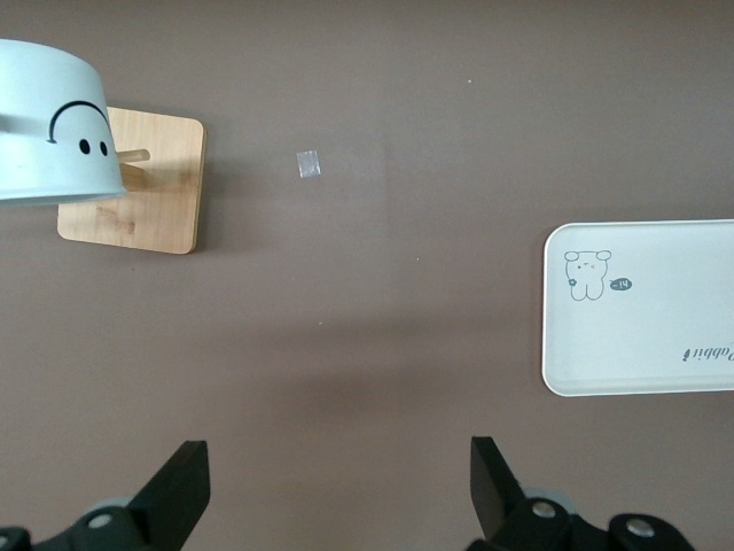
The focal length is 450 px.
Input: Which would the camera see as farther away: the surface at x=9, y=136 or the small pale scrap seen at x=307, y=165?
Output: the small pale scrap seen at x=307, y=165
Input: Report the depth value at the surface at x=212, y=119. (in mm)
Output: 525 mm
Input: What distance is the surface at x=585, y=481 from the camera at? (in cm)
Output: 58.4 cm
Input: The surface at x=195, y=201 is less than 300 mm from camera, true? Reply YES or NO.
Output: NO
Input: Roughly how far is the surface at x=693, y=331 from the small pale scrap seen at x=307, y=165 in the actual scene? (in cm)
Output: 53.0 cm
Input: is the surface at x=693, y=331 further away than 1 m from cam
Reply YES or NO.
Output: NO
